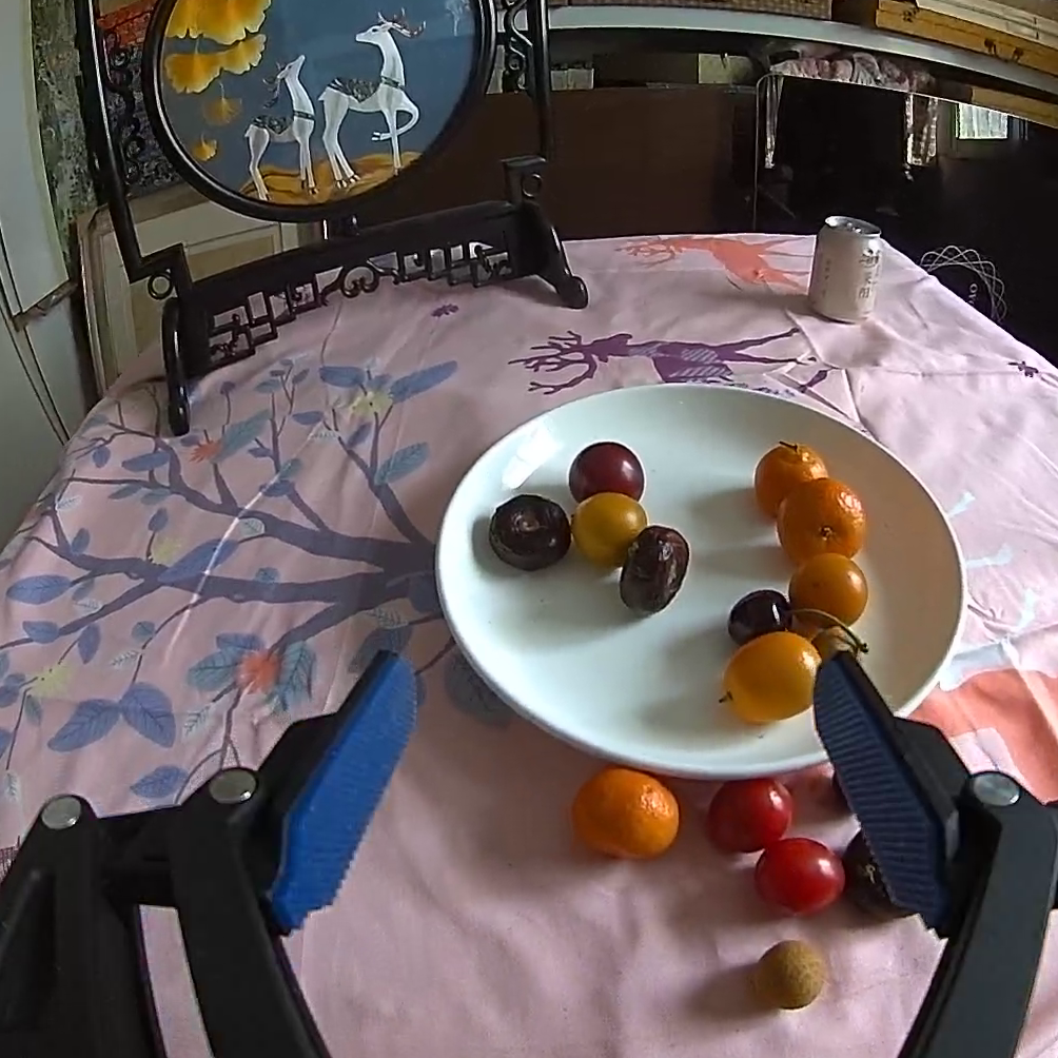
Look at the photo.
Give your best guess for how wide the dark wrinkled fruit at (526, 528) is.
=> Looks like 3.9 cm.
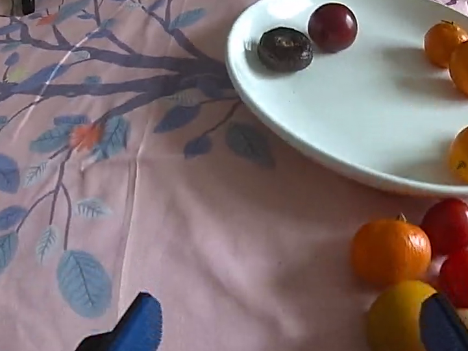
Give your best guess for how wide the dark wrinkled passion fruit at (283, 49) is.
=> Looks like 4.0 cm.
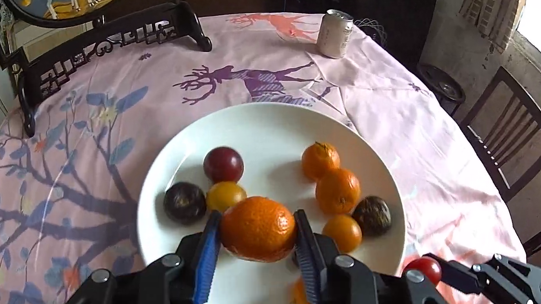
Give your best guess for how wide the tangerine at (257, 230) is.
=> Looks like 3.5 cm.
